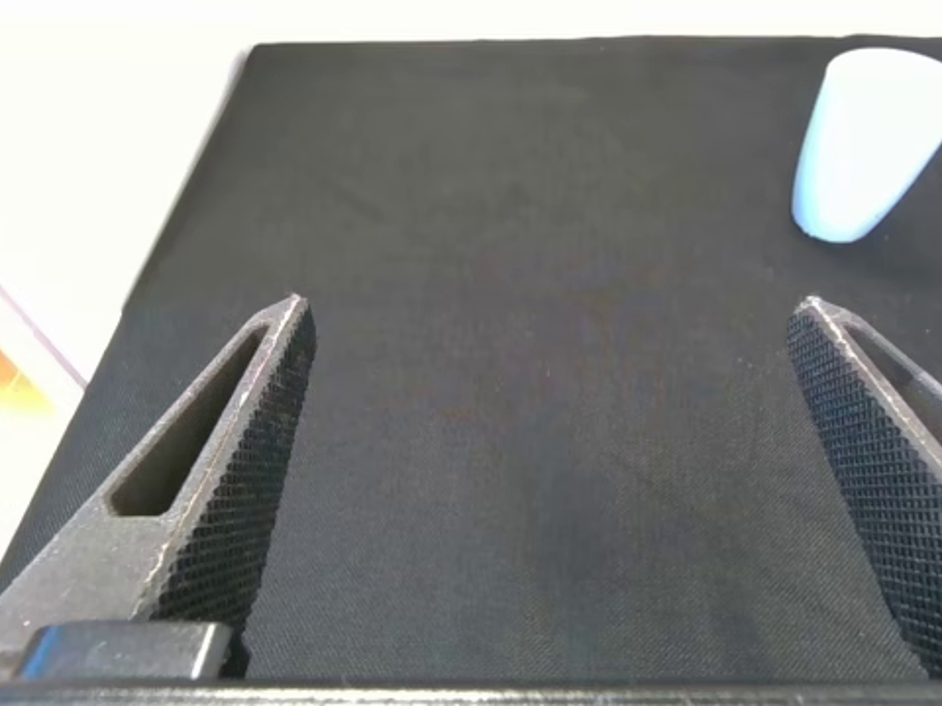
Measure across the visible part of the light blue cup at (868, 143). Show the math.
True span: about 7.2 cm
Endpoints: (815, 107), (916, 176)
Span in the image = sqrt((916 - 815)^2 + (176 - 107)^2) = 122 px
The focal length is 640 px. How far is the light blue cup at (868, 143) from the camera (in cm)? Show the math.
Depth = focal length * true span / span in the image = 640 * 7.2 / 122 = 37.8 cm
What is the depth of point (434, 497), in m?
0.319
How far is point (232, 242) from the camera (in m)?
0.434
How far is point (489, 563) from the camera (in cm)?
29.8
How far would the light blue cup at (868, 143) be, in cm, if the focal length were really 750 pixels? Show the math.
Depth = focal length * true span / span in the image = 750 * 7.2 / 122 = 44.3 cm
